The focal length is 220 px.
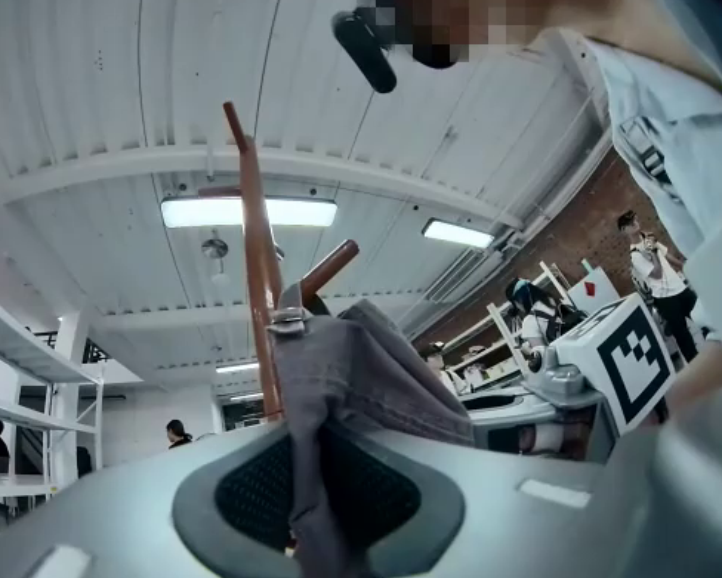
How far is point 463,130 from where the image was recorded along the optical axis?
6.025ft

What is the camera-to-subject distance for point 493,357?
3.430 m

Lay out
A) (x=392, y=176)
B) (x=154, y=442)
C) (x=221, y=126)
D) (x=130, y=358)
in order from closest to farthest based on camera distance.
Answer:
(x=221, y=126), (x=392, y=176), (x=130, y=358), (x=154, y=442)

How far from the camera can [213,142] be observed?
1162mm

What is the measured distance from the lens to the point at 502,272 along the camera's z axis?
3740mm

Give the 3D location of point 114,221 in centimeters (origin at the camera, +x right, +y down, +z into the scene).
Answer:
(-191.6, -61.6, 110.3)

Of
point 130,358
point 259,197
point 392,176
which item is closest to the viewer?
point 259,197

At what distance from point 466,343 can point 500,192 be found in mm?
2719

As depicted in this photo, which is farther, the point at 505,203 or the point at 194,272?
the point at 505,203

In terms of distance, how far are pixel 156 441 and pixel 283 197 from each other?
17.433 feet

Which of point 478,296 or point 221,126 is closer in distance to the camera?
point 221,126

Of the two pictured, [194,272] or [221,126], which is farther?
[194,272]

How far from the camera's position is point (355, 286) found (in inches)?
131.67

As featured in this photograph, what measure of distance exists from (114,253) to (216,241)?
117.6 centimetres

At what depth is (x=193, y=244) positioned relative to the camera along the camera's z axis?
65.68 inches

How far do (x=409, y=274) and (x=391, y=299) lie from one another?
1.888ft

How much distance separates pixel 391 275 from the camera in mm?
3468

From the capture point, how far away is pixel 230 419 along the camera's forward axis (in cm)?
412.8

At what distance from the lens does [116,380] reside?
2505mm

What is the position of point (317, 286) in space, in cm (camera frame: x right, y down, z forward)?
(-3.7, -0.3, 18.6)

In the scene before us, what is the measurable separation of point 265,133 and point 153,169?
2.539ft

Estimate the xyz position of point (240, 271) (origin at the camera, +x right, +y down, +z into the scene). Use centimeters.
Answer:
(-129.7, -21.4, 219.6)

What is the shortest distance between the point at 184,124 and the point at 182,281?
160.2 centimetres
